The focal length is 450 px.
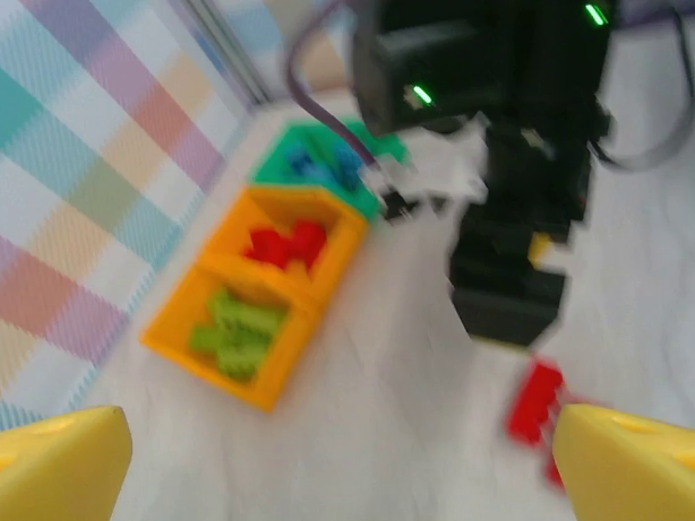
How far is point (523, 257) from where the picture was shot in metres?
0.244

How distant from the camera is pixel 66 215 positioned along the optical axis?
620 mm

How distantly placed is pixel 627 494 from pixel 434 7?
0.588 ft

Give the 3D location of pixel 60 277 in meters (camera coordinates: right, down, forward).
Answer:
(-0.405, 0.024, 0.614)

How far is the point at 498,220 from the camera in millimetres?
251

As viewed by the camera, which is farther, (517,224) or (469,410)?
(469,410)

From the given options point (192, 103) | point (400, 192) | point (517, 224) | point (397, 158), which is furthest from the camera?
point (192, 103)

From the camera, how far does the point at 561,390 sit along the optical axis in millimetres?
352

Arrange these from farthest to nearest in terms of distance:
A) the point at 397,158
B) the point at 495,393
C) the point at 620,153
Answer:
the point at 397,158 → the point at 620,153 → the point at 495,393

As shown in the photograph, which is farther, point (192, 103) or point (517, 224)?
point (192, 103)

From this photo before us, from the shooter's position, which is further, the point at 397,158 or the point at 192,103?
the point at 192,103

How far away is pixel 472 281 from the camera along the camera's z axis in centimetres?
25.2

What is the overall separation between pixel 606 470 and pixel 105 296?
72.4 centimetres

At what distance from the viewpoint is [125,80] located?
691 mm

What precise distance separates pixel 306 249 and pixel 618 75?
429 mm

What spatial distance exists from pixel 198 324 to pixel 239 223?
141 mm

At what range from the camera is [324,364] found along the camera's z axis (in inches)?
18.61

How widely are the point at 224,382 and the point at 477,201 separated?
0.296 metres

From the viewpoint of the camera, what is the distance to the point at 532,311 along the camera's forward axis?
23.9 cm

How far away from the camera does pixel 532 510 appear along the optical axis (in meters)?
0.324

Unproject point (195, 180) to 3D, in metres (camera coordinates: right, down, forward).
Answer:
(-0.280, -0.148, 0.810)

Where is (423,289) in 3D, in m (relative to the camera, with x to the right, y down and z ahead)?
(0.081, 0.031, 0.474)

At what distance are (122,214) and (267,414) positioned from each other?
0.425 m
